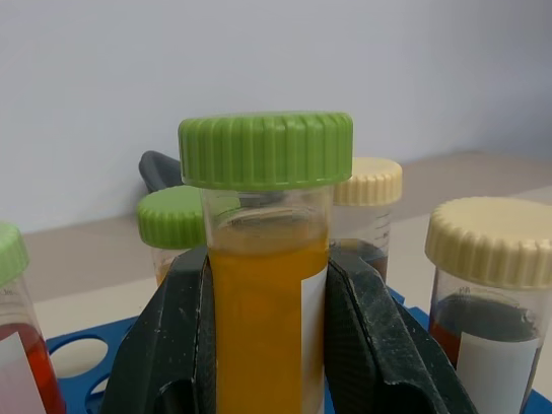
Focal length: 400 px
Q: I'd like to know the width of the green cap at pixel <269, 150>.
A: 0.5 in
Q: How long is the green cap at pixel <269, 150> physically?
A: 1.3 in
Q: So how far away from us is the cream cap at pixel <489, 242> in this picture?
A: 4.3 in
